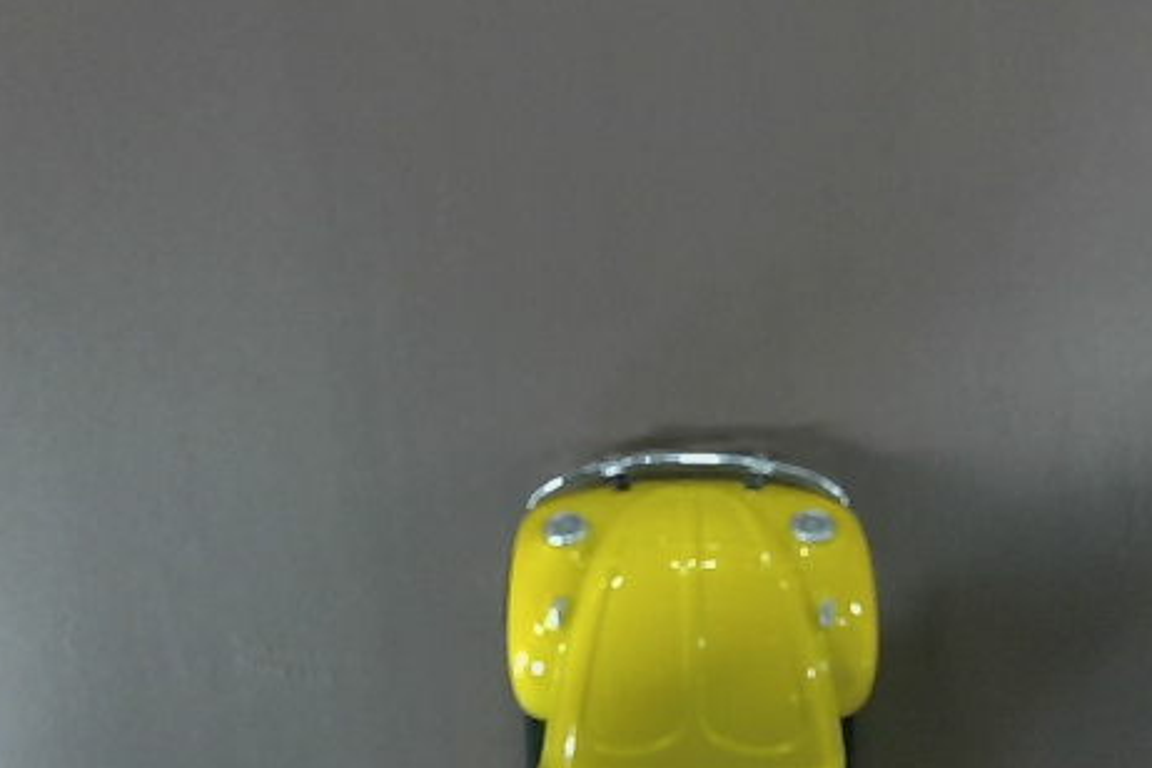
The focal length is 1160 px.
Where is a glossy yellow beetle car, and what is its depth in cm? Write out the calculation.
Pixel: (696, 634)
Edges: (539, 760), (844, 760)
Span in pixels = 844 − 539 = 305 px
Physical span ≈ 3.6 cm
Distance from the camera = focal length × physical span ÷ span in pixels = 1160 × 3.6 ÷ 305 = 13.7 cm
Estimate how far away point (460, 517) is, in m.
0.167
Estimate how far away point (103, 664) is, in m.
0.172
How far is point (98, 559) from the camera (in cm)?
17.0
